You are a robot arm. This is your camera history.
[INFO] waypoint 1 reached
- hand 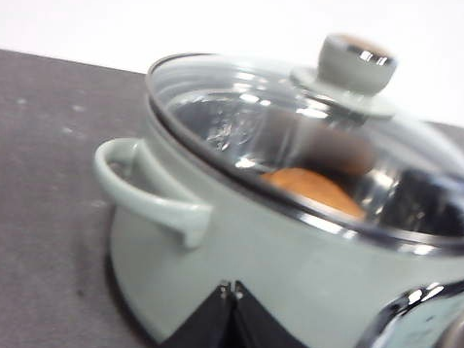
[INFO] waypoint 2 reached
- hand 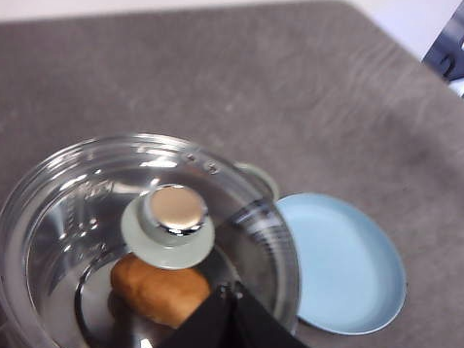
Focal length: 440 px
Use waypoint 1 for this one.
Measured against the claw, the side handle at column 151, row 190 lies left.
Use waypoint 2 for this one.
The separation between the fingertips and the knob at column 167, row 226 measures 7.3in.
